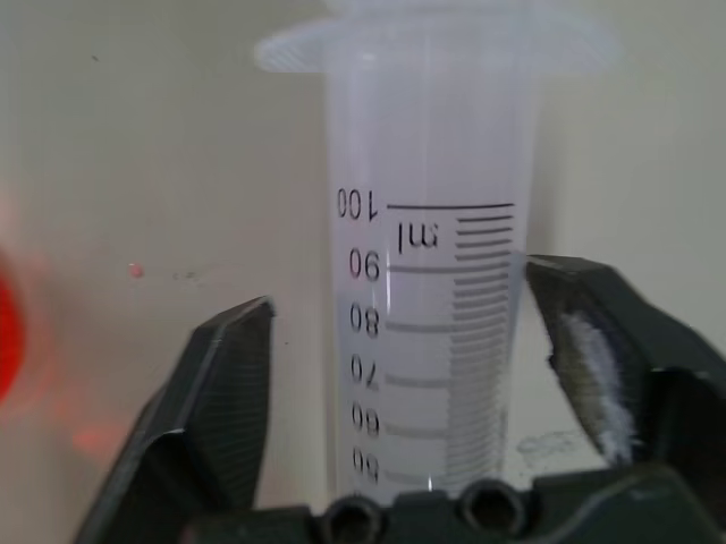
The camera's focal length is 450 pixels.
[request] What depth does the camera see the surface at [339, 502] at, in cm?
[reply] 6.1 cm
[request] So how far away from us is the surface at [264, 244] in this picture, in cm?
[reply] 10.6 cm
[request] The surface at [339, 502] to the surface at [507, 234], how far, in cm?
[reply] 5.3 cm
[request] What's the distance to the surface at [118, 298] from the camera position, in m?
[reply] 0.114 m
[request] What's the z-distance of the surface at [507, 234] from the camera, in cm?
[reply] 8.2 cm
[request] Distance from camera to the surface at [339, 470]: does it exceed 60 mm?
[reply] yes
